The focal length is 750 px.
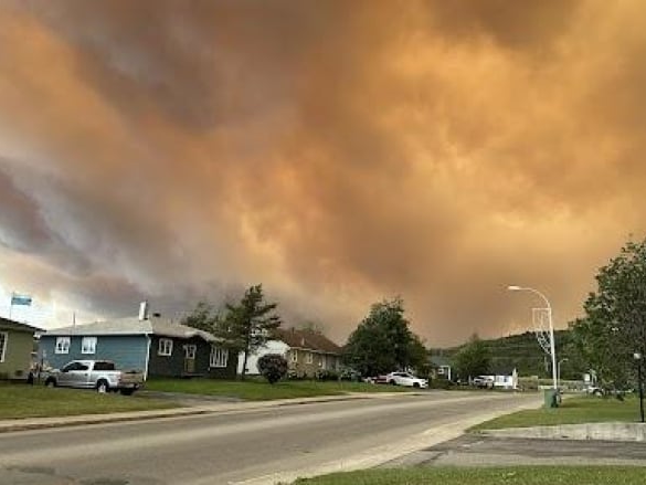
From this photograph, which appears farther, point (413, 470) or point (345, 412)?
point (345, 412)

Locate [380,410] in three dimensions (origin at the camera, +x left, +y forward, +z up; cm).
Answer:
(-283, 3681, -829)

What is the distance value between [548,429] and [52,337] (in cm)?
4658

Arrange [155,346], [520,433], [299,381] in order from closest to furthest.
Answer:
[520,433], [155,346], [299,381]

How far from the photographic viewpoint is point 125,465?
49.0 ft

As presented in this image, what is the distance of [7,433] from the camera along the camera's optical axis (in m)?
20.8

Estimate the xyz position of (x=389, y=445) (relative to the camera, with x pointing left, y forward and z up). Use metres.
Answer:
(-1.87, 21.03, -5.73)

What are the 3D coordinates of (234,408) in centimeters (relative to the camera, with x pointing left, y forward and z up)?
(419, 3531, -785)

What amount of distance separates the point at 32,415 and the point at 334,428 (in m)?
10.3

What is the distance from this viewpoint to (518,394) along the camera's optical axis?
2857 inches

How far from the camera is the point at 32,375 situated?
4302cm

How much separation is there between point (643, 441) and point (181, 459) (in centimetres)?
1446

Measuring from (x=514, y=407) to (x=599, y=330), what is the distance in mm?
12764

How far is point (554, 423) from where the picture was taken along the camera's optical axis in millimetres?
26491

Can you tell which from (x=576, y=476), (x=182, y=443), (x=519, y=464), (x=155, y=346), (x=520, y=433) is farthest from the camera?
(x=155, y=346)

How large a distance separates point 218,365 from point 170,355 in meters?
6.20

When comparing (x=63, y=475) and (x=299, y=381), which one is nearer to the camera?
(x=63, y=475)

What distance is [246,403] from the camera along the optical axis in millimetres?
38684

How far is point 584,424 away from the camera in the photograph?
24100 mm

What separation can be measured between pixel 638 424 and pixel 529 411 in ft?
44.1

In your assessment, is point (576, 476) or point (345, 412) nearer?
point (576, 476)

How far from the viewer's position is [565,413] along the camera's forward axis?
3241 cm

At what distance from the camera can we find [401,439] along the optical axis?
23.2m
